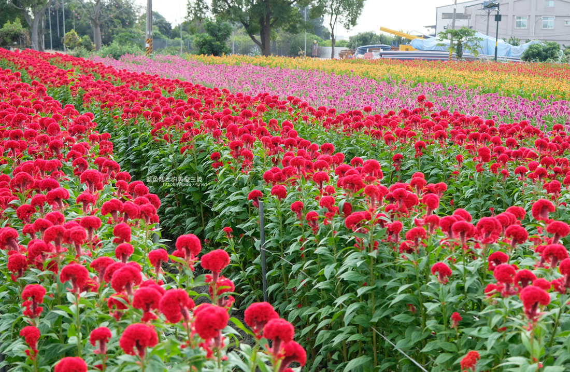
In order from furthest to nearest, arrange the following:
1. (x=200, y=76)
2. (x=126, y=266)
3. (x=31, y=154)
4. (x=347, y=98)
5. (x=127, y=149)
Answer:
(x=200, y=76) → (x=347, y=98) → (x=127, y=149) → (x=31, y=154) → (x=126, y=266)

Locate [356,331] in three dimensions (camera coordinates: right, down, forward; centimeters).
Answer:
(49, 100, 356)

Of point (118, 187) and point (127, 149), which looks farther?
point (127, 149)

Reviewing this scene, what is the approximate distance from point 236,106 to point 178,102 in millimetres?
1209

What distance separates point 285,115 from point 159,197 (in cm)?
218

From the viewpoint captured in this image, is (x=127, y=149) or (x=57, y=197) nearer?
(x=57, y=197)

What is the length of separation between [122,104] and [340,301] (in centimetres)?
617

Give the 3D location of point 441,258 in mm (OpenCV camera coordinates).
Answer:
(917, 423, 3033)

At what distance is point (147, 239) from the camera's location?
360 centimetres

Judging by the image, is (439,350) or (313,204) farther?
(313,204)

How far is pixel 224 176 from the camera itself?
5512mm

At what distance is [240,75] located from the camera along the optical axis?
17750mm

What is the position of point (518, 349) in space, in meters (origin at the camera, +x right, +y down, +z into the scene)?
(1.06, 0.74, 2.34)

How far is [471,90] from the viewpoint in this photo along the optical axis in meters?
13.9

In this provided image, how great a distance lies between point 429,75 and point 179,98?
36.9 ft

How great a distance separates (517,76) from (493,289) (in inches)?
742

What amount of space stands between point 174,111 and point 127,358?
5.89 metres

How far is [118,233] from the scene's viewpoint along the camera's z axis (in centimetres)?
277

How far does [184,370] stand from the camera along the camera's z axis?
202cm

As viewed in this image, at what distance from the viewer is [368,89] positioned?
13.5 metres

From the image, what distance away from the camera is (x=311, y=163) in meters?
4.14

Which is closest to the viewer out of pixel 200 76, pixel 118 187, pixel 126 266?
pixel 126 266

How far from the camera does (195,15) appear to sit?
42.2m
